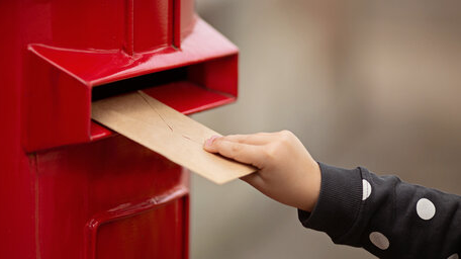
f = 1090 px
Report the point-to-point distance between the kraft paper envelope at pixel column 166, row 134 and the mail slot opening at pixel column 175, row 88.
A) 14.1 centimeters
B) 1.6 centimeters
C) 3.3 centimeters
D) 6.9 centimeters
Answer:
A)
